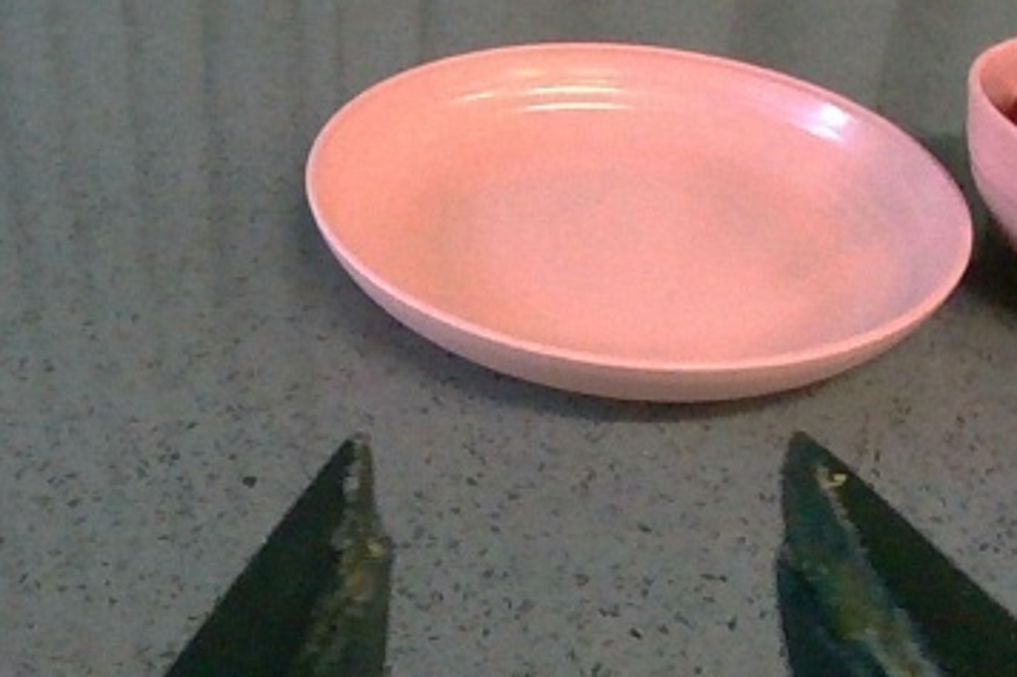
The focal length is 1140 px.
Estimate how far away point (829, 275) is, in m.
0.339
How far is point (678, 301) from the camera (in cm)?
32.8
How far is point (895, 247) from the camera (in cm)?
33.9
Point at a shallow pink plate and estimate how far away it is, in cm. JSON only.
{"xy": [604, 221], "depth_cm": 36.5}
